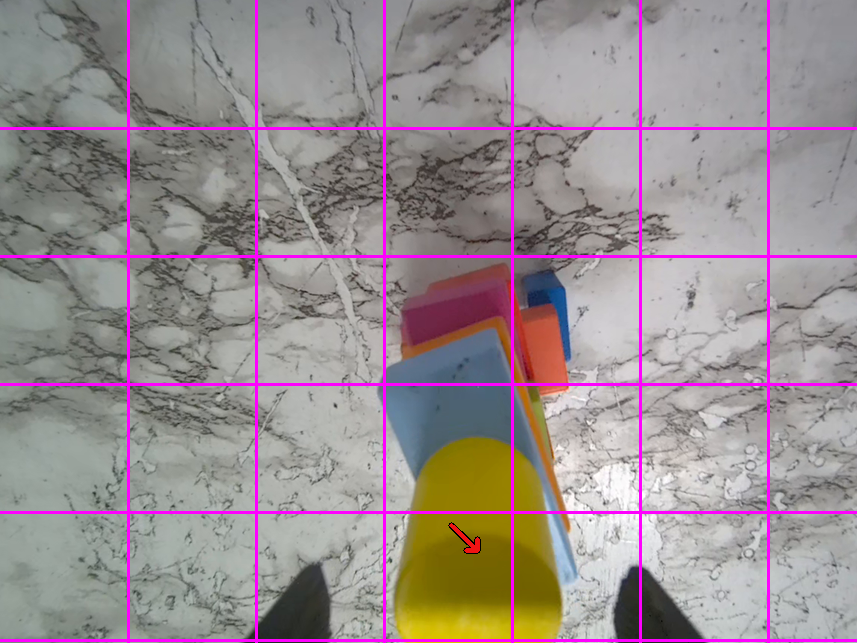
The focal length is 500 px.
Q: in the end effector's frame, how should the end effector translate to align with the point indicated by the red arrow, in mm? right 2 and up 15
